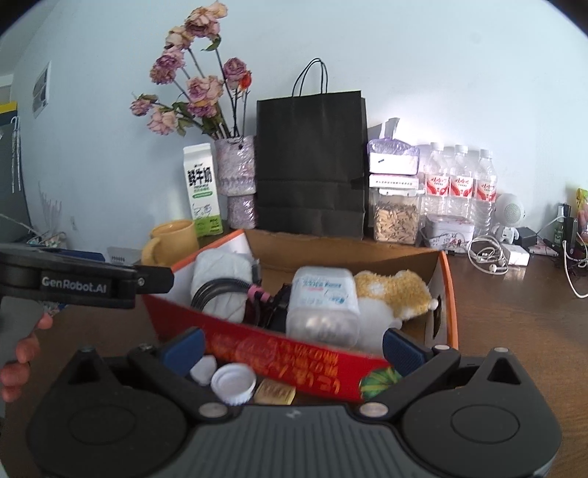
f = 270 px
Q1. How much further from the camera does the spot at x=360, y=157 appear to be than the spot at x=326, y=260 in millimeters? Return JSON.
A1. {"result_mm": 99}

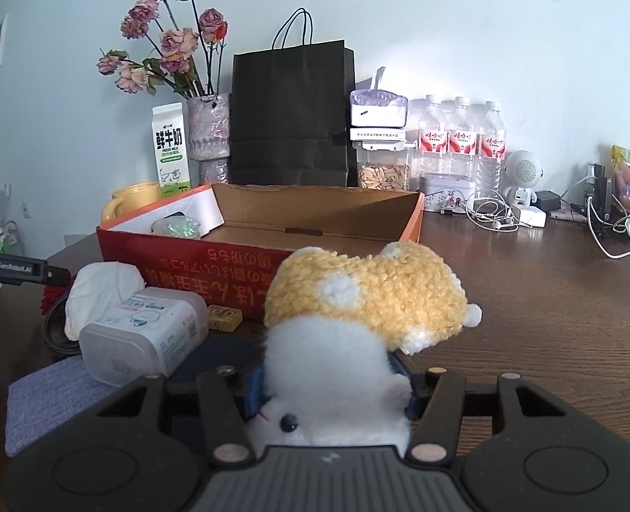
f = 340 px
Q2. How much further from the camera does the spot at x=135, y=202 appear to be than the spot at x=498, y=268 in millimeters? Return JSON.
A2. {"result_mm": 150}

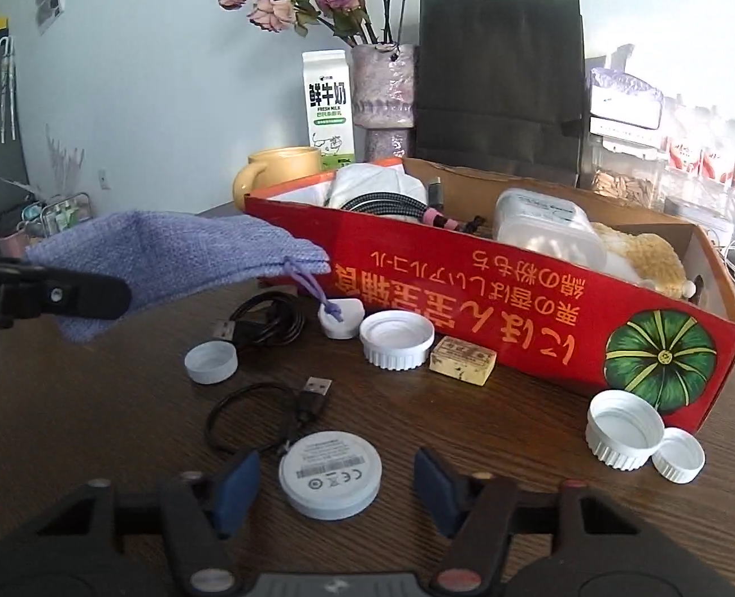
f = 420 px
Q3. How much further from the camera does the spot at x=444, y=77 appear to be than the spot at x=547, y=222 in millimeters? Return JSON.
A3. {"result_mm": 364}

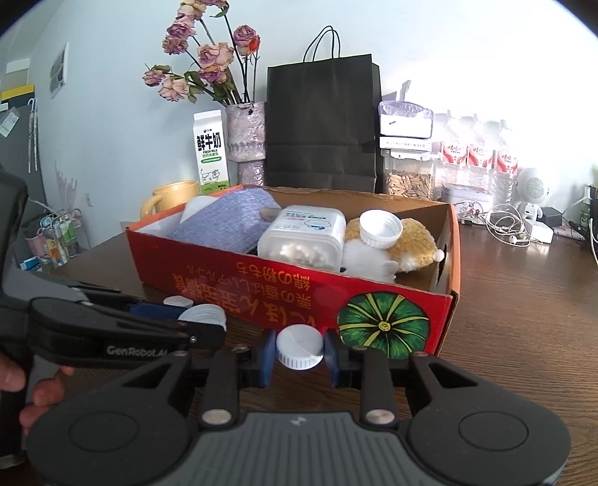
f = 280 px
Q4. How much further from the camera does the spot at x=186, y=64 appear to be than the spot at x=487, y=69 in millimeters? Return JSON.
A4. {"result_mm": 292}

